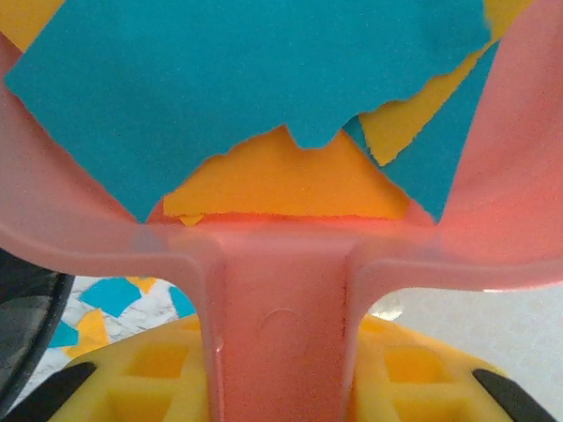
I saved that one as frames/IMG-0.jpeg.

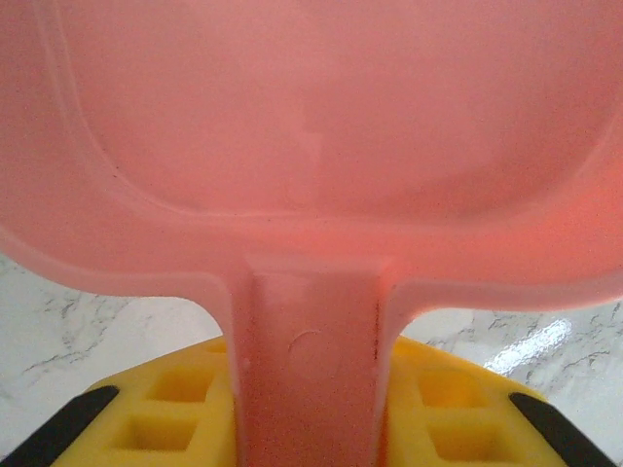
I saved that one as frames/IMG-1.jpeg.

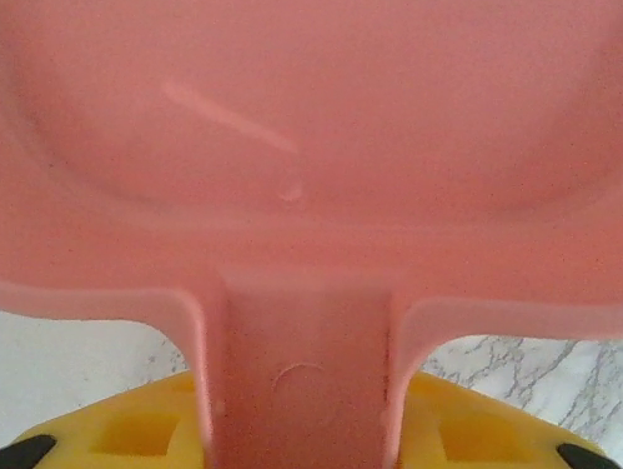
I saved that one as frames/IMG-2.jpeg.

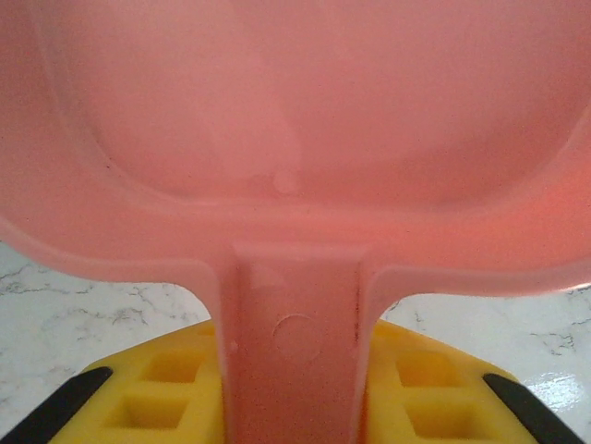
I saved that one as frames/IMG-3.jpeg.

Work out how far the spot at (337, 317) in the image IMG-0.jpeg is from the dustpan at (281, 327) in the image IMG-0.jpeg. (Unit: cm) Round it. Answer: Best guess: 1 centimeter.
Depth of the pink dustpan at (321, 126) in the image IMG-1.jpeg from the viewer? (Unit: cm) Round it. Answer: 9 centimeters, roughly.
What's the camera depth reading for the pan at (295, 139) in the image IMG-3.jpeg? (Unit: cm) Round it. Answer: The depth is 9 centimeters.
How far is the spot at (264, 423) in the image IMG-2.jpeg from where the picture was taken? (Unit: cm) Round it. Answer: Around 7 centimeters.
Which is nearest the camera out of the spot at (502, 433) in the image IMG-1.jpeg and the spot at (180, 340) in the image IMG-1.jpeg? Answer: The spot at (502, 433) in the image IMG-1.jpeg is nearer the lens.
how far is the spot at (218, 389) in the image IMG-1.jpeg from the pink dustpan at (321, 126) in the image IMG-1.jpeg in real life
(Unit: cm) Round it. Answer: Looks like 6 centimeters.
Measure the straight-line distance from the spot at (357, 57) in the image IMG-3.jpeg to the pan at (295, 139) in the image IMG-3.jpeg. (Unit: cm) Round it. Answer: roughly 2 centimeters
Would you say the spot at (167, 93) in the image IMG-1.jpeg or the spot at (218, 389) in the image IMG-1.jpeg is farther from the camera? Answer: The spot at (167, 93) in the image IMG-1.jpeg lies farther out.
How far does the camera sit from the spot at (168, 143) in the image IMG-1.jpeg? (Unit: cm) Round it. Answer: 9 centimeters, roughly.
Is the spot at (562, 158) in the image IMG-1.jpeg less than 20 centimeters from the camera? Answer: yes
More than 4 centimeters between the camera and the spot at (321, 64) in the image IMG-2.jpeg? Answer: yes
